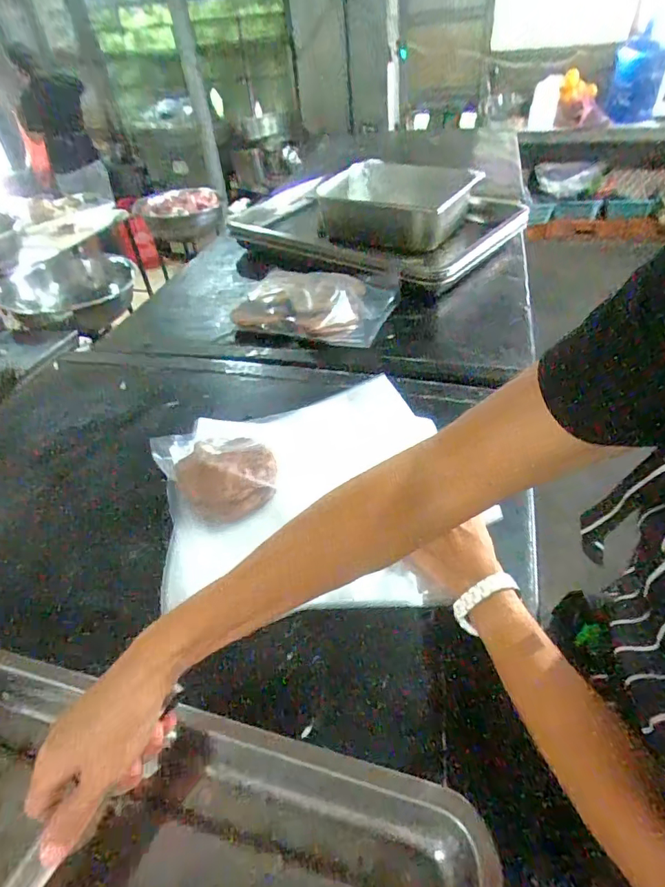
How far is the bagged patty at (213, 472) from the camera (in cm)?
57.5
